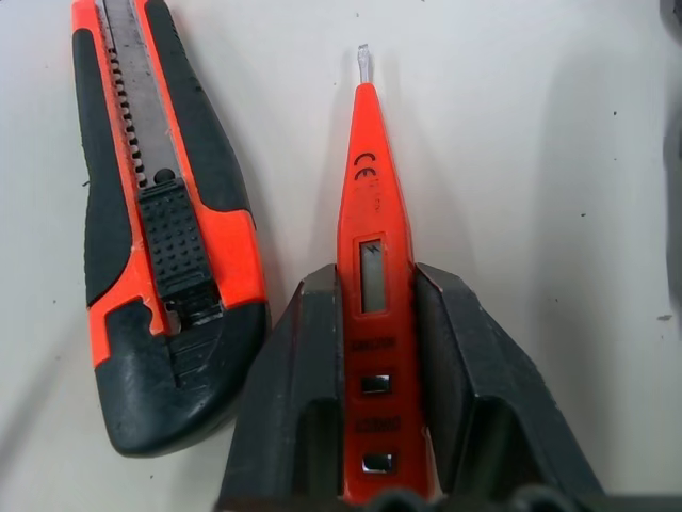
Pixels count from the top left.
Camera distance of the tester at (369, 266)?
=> About 93 mm
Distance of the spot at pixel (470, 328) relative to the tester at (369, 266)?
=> About 29 mm
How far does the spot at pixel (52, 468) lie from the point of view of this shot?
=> About 89 mm
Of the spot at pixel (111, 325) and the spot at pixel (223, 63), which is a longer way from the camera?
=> The spot at pixel (223, 63)
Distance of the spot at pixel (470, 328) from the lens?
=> About 69 mm
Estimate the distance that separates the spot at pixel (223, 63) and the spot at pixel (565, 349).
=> About 123 mm
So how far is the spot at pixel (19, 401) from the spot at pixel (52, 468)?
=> About 17 mm
